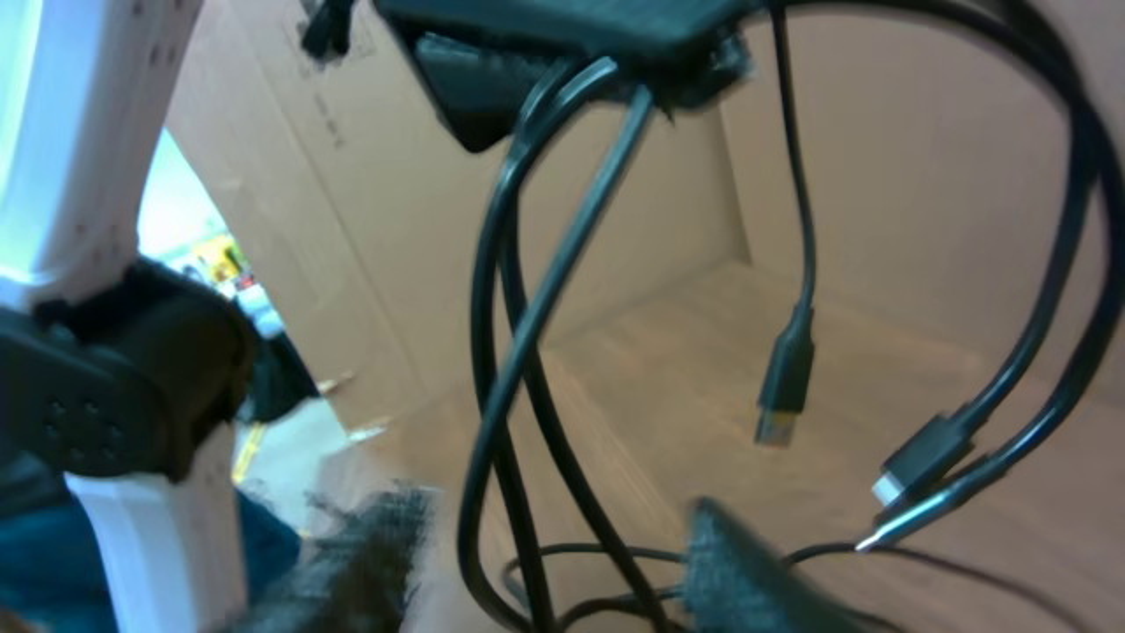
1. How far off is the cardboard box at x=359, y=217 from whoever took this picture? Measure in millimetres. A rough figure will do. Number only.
905
